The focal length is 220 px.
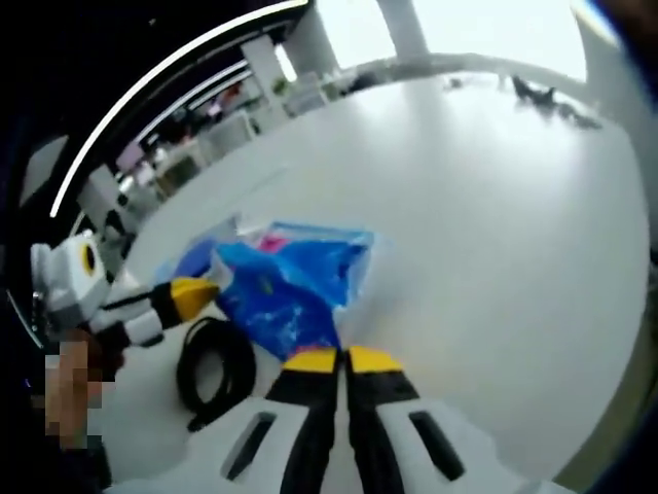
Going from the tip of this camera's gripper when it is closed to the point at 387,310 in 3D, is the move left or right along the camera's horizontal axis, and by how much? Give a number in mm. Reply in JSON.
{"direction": "right", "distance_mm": 27}

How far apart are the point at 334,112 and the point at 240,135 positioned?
3.698 feet

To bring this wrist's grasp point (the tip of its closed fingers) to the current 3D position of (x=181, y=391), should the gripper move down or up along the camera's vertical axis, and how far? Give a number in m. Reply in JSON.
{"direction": "down", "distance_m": 0.091}

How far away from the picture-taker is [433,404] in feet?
0.174

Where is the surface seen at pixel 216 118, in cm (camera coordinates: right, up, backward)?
(-303.9, 331.8, -412.3)

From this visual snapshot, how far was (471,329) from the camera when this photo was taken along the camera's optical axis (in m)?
0.128

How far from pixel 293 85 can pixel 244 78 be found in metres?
3.056

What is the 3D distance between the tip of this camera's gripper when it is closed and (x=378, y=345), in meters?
0.029

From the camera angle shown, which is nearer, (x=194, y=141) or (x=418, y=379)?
(x=418, y=379)

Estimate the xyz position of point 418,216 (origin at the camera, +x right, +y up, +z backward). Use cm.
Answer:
(8.4, 3.6, -21.5)

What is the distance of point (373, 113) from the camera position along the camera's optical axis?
514 mm

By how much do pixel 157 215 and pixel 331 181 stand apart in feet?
2.851

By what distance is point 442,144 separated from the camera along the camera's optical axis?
0.987ft

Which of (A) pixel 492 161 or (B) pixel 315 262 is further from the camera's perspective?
(A) pixel 492 161

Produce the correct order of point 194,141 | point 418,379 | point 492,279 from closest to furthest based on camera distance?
1. point 418,379
2. point 492,279
3. point 194,141

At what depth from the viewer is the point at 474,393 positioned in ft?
0.325

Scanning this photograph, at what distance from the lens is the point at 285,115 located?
2.499 meters

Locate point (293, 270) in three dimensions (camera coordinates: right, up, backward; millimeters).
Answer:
(-26, -11, -126)

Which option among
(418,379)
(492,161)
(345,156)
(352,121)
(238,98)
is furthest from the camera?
(238,98)

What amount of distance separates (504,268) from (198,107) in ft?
20.521

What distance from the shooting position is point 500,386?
9.4cm

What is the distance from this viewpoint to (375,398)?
6.1 cm

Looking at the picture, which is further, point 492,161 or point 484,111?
point 484,111

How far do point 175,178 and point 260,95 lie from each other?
377.5 centimetres

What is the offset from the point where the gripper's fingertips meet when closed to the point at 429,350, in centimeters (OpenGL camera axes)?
(5.2, -1.3, -0.4)

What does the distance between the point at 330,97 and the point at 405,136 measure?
9.826 feet

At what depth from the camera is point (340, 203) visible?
27.3 centimetres
